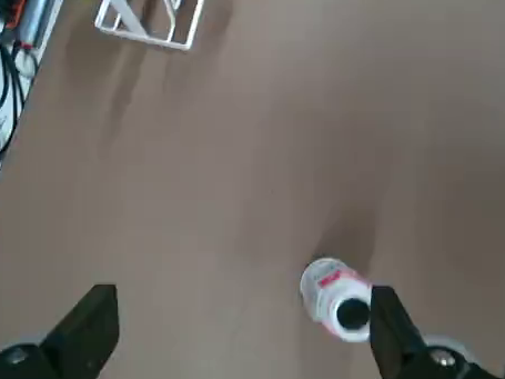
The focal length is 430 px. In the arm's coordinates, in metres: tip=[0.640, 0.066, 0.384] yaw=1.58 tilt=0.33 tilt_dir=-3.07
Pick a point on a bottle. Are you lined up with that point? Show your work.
Bottle: pixel (337, 298)
Going straight down, the gripper lands at: (275, 257)
Gap right in the picture ≈ 0.054 m
Gap up in the picture ≈ -0.025 m
Picture right, in the arm's axes = (cos(yaw), sin(yaw)) = (cos(1.58), sin(1.58)) = (-0.009, 1.000)
Picture up, in the arm's axes = (-sin(yaw), cos(yaw)) = (-1.000, -0.009)
Move = gap right × picture right + gap up × picture up = 0.054 × (-0.009, 1.000) + (-0.025) × (-1.000, -0.009) = (0.025, 0.054) m
Goal = tip + move = (0.640, 0.066) + (0.025, 0.054) = (0.665, 0.120) m
Length of the move = √(0.025² + 0.054²) = 0.060 m
Lined up (within 0.02 m)? 0.060 ≥ 0.02, so no
